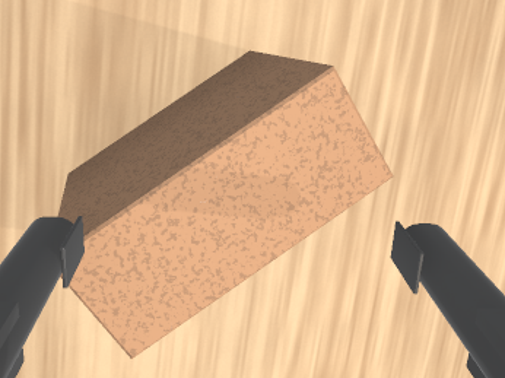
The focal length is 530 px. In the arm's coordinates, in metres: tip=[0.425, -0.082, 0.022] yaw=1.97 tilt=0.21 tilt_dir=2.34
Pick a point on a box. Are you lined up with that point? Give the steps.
Box: at (215, 191)
Where the gripper would land: (231, 224)
Gap right in the picture ≈ -0.004 m
Gap up in the picture ≈ 0.008 m
Picture right, in the arm's axes = (cos(yaw), sin(yaw)) = (cos(1.97), sin(1.97)) = (-0.389, 0.921)
Picture up, in the arm's axes = (-sin(yaw), cos(yaw)) = (-0.921, -0.389)
Move = gap right × picture right + gap up × picture up = -0.004 × (-0.389, 0.921) + 0.008 × (-0.921, -0.389) = (-0.006, -0.007) m
Goal = tip + move = (0.425, -0.082) + (-0.006, -0.007) = (0.419, -0.089) m
Distance to move = √((-0.006)² + (-0.007)²) = 0.009 m
Lined up (within 0.02 m)? 0.009 < 0.02, so yes
